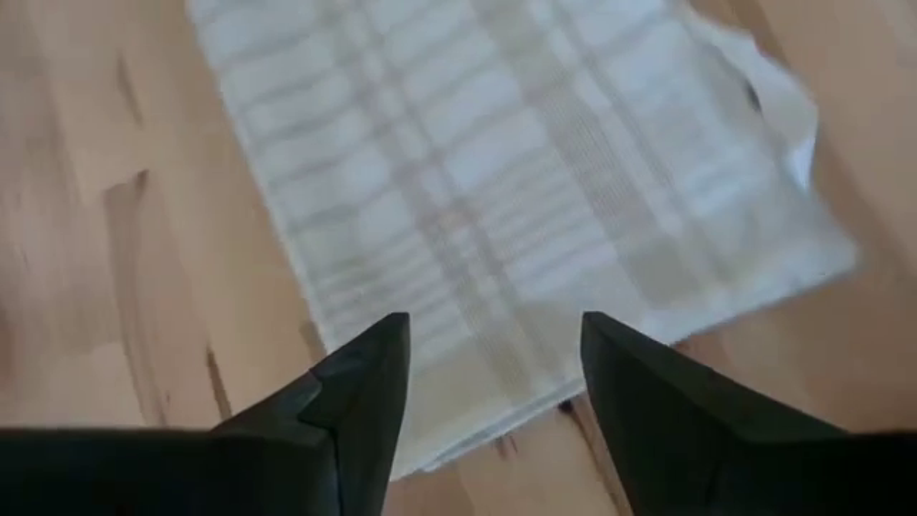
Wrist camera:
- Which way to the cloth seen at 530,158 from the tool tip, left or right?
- Aligning the TCP with the cloth seen at 530,158 requires a shift to the right.
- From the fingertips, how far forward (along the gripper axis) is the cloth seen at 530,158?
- Only counting the approach direction, the cloth seen at 530,158 is forward of the fingertip plane by 98 millimetres.
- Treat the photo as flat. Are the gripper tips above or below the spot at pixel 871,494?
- The gripper tips appear above the spot at pixel 871,494 in the photo.
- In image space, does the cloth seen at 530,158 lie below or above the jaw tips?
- The cloth seen at 530,158 appears above the jaw tips in the camera image.
